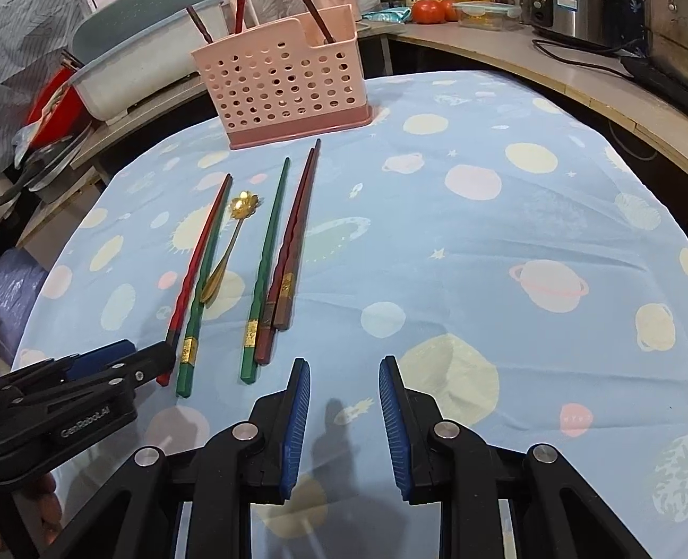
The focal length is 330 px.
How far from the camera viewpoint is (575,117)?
334 mm

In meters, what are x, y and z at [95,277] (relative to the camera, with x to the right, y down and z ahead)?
(-0.264, -0.004, 0.277)

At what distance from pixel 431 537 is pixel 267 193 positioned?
286mm

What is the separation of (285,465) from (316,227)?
0.192 metres

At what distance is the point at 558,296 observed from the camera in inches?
6.46

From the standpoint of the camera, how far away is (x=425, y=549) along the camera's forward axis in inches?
3.94

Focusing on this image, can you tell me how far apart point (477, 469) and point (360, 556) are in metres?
0.089

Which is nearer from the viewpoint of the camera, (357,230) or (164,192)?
(357,230)

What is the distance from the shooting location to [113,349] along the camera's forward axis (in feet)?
0.600

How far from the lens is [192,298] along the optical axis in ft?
0.735

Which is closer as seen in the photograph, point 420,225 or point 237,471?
point 237,471

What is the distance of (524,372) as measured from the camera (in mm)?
142

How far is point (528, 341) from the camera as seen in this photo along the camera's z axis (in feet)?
0.498

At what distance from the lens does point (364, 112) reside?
0.345 metres

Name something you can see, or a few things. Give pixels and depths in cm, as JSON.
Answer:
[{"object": "red chopstick", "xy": [196, 260], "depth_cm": 24.7}, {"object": "blue planet-print cloth", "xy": [501, 228], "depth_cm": 20.7}, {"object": "white tub", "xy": [146, 63], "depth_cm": 51.5}, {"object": "gold flower spoon", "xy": [228, 249], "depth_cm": 25.1}, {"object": "pink perforated utensil holder", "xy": [285, 85], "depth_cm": 31.4}]

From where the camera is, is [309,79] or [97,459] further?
[309,79]

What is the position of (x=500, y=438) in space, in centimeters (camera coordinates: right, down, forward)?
(7.1, 7.2, 12.5)

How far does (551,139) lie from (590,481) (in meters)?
0.315
